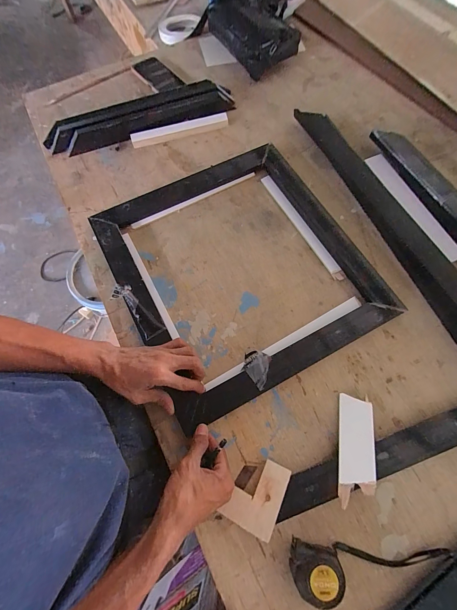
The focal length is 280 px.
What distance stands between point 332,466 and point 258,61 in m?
0.847

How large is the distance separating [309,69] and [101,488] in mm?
882

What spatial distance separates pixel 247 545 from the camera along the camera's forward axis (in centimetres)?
39.4

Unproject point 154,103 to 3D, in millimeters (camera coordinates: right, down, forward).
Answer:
(-167, -452, 625)

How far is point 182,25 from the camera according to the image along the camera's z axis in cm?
74.7

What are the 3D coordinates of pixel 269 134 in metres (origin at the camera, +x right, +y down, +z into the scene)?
(0.093, -0.386, 0.634)

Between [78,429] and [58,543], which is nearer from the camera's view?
[58,543]

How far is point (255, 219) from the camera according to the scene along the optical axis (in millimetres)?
571

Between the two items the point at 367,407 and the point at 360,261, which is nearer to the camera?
the point at 367,407

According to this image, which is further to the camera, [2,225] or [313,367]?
[2,225]

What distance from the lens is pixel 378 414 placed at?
446 mm

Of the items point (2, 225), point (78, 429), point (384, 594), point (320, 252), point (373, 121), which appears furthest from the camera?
point (2, 225)

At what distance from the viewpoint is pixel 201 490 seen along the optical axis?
0.345 metres

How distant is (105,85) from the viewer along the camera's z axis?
72.3cm

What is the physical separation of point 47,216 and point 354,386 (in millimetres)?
1776

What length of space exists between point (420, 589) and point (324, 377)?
284 mm

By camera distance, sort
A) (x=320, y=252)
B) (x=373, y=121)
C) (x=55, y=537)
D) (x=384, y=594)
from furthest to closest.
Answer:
(x=373, y=121) → (x=320, y=252) → (x=384, y=594) → (x=55, y=537)

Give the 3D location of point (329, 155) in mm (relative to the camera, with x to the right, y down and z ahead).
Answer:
(214, -316, 590)

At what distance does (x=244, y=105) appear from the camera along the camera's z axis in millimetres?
668

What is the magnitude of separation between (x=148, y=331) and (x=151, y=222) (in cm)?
23.5

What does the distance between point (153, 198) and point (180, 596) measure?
0.824 metres

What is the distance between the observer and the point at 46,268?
145.8cm

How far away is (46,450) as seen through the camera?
10.83 inches
